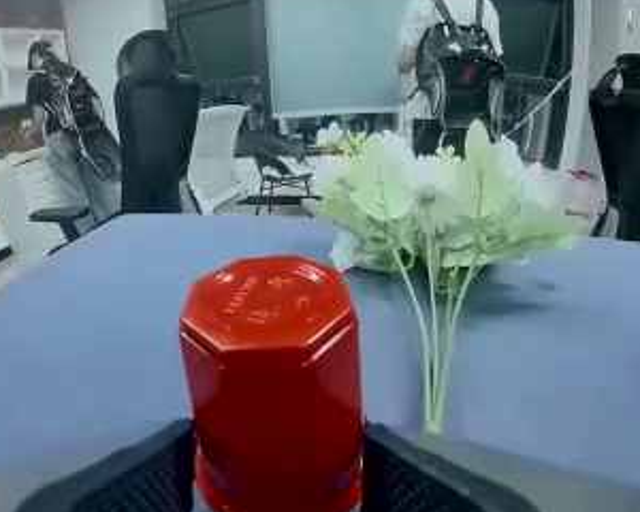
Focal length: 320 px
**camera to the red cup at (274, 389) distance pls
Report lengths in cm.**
7.0

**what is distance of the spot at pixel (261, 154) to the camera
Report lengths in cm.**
225.1

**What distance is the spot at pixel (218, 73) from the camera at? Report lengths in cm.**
279.2

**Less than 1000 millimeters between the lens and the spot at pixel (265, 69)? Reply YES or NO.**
NO

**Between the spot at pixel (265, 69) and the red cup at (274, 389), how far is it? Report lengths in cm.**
321.4

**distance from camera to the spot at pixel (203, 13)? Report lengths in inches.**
99.9

